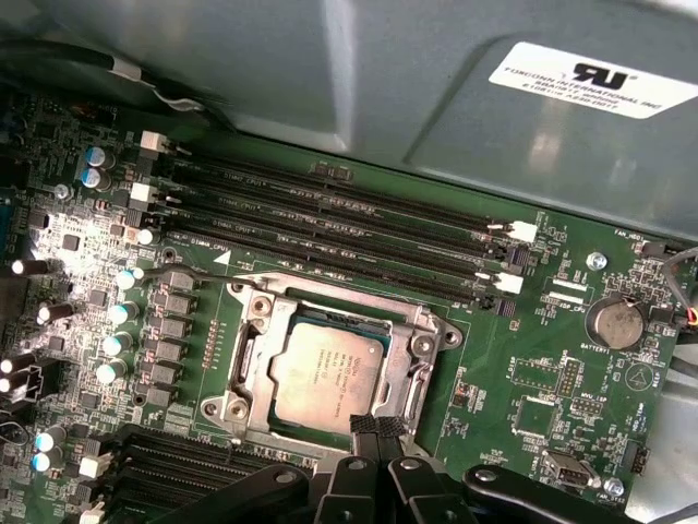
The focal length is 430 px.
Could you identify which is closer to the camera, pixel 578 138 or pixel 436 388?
pixel 578 138

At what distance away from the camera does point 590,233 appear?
0.182 m

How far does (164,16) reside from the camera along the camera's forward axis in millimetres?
95

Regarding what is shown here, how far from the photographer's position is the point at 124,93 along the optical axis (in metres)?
0.162

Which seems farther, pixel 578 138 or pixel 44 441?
pixel 44 441

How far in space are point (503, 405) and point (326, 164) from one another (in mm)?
129

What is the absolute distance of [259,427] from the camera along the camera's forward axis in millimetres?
182

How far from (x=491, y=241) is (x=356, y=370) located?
0.077m

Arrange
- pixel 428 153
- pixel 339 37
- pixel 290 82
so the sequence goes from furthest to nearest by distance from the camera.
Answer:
pixel 428 153 → pixel 290 82 → pixel 339 37

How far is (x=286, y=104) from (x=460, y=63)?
77 mm

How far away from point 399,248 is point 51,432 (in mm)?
170

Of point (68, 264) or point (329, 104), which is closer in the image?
point (329, 104)

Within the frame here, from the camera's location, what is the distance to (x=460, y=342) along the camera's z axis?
0.606 ft

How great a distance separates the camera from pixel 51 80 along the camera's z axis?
0.165 m

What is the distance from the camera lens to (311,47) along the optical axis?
0.091 m

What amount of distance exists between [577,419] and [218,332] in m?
0.162

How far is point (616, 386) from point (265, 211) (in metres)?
0.170

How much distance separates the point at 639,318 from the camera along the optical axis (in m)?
0.179

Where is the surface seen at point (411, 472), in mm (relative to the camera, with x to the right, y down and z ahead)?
(16, 52, 109)

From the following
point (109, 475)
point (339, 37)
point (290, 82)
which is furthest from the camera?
point (109, 475)

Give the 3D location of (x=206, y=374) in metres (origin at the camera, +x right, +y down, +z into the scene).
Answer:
(-0.062, 0.047, 0.188)

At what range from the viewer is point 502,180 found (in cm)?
16.2

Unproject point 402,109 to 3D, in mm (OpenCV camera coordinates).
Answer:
(14, -39, 108)
